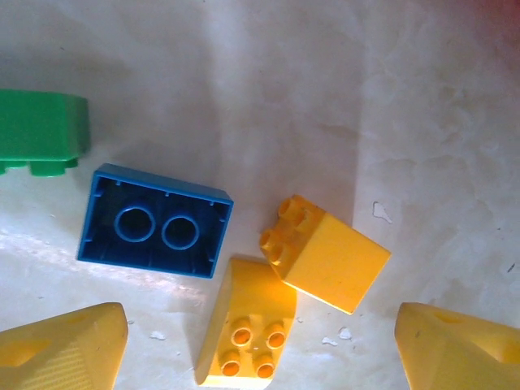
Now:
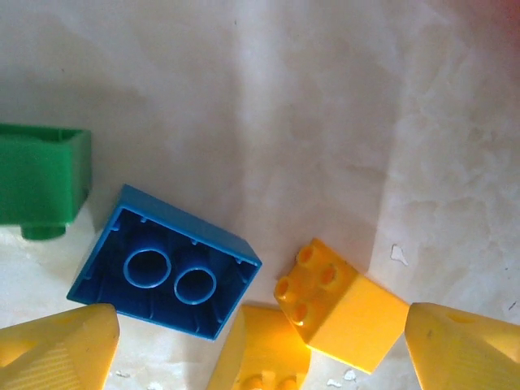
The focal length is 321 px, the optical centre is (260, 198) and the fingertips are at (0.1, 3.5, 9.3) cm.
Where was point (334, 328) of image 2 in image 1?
[307, 265]
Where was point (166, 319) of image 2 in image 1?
[164, 265]
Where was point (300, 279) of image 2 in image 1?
[280, 229]
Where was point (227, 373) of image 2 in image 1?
[219, 318]
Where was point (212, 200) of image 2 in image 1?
[195, 160]
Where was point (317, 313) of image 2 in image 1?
[291, 252]
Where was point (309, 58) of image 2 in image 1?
[272, 28]
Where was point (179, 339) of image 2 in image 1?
[175, 289]
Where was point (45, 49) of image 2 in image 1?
[47, 32]
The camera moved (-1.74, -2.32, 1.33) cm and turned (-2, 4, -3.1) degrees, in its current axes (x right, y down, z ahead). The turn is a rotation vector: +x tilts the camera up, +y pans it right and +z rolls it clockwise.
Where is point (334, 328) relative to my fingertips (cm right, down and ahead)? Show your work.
Same point in image 1: (307, 265)
Lens distortion: small
Without the rotation = (307, 265) rotated by (2, -4, 3.1) degrees = (281, 255)
Disparity in y = 255 - 328 = -73 px
Pixels from centre = 255 - 198 = 57 px
Depth = (focal length · move down - pixels from centre · move ahead) / disparity = (321 · (-2.32) - 57 · 1.33) / (-73) = (-744.72 - 75.81) / (-73) = -820.53 / (-73) = 11.2 cm
Right of the camera = (x - centre x) · depth / focal length = (334 - 260) · 11.2 / 321 = 2.6 cm
Down from the camera = (y - centre y) · depth / focal length = (328 - 198) · 11.2 / 321 = 4.5 cm
From the fingertips = (right, down, depth) - fingertips = (2.6, 4.5, 11.2) - (0.1, 3.5, 9.3) = (2.5, 1.0, 1.9) cm
Is that point where the fingertips would close? maybe
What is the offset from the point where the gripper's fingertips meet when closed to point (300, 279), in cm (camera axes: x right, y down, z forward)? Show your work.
Same point in image 1: (280, 229)
Lens distortion: small
Without the rotation = (280, 229) rotated by (2, -4, 3.1) degrees = (256, 218)
Disparity in y = 218 - 279 = -61 px
Pixels from centre = 218 - 198 = 20 px
Depth = (focal length · move down - pixels from centre · move ahead) / disparity = (321 · (-2.32) - 20 · 1.33) / (-61) = (-744.72 - 26.6) / (-61) = -771.32 / (-61) = 12.6 cm
Right of the camera = (x - centre x) · depth / focal length = (300 - 260) · 12.6 / 321 = 1.6 cm
Down from the camera = (y - centre y) · depth / focal length = (279 - 198) · 12.6 / 321 = 3.2 cm
From the fingertips = (right, down, depth) - fingertips = (1.6, 3.2, 12.6) - (0.1, 3.5, 9.3) = (1.5, -0.3, 3.3) cm
Is that point where the fingertips would close? no
